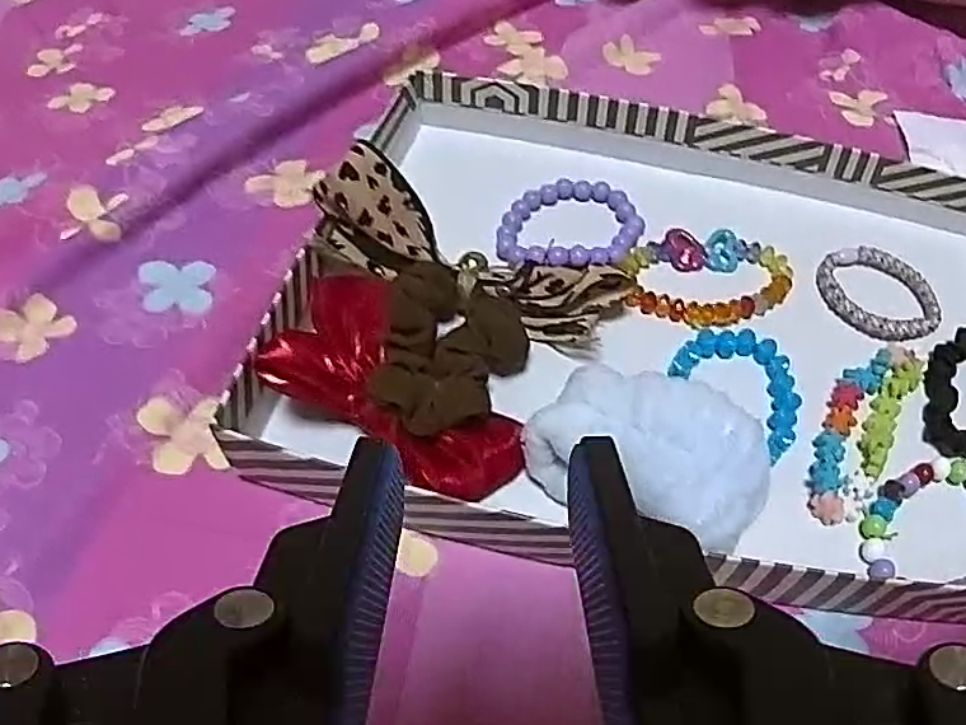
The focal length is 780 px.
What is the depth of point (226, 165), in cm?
39.5
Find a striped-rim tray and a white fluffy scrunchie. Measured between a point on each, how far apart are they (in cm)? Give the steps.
Striped-rim tray: pixel (742, 145), depth ≈ 38.2 cm
White fluffy scrunchie: pixel (662, 449), depth ≈ 24.5 cm
Offset across the image ≈ 14.0 cm
Depth offset = 38.2 − 24.5 = 13.7 cm
Straight-line distance = √(offset across the image² + depth offset²) = √(14.0² + 13.7²) = 19.6 cm
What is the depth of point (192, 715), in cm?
6.1
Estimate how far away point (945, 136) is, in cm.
43.0
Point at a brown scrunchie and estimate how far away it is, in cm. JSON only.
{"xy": [445, 342], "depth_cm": 28.8}
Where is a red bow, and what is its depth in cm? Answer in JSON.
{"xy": [348, 378], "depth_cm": 28.4}
